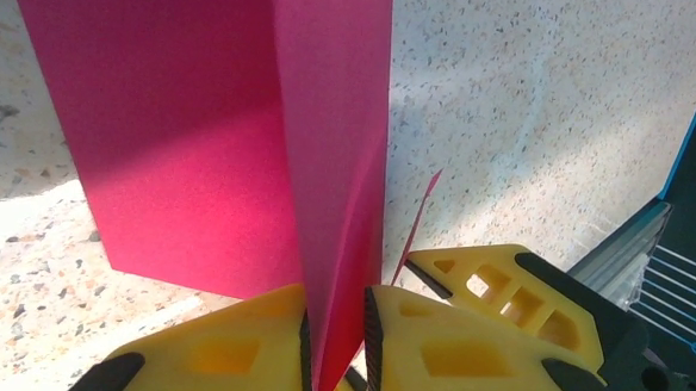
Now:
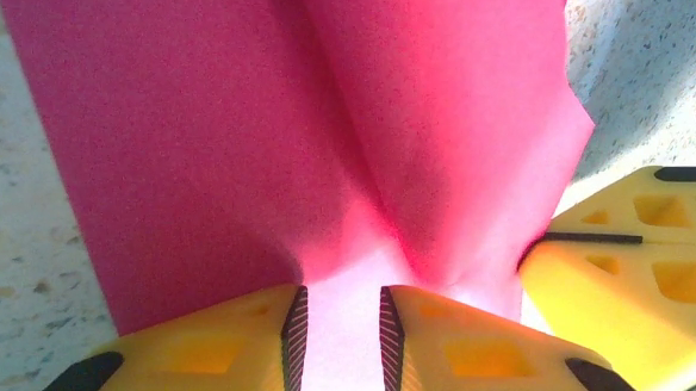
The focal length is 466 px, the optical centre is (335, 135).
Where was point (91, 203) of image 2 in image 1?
[73, 119]
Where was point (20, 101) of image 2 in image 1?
[33, 53]
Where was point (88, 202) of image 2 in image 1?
[72, 118]
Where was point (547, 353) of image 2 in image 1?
on the gripper
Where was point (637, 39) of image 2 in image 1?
[487, 24]
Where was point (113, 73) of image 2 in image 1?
[84, 38]
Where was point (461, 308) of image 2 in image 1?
on the gripper
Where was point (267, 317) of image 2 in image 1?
on the gripper
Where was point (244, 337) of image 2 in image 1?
on the gripper
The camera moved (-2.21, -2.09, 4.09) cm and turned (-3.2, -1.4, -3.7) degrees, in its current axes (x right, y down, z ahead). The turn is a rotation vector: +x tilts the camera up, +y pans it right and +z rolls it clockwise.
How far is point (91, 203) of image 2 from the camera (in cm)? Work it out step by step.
In image 1: (73, 119)
Lens distortion: small
With the camera's turn undone = (73, 119) rotated by (3.2, 1.4, 3.7) degrees = (89, 77)
Shift in y = 77 - 203 = -126 px
Pixels from centre = 77 - 135 = -58 px
Depth = (focal length · move down - pixels from centre · move ahead) / shift = (466 · (-2.09) - (-58) · 4.09) / (-126) = (-973.94 - (-237.22)) / (-126) = -736.72 / (-126) = 5.8 cm
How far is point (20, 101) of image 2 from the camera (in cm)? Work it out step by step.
In image 1: (33, 53)
Lens distortion: small
With the camera's turn undone = (33, 53) rotated by (3.2, 1.4, 3.7) degrees = (52, 8)
Shift in y = 8 - 101 = -93 px
Pixels from centre = 8 - 135 = -127 px
Depth = (focal length · move down - pixels from centre · move ahead) / shift = (466 · (-2.09) - (-127) · 4.09) / (-93) = (-973.94 - (-519.43)) / (-93) = -454.51 / (-93) = 4.9 cm
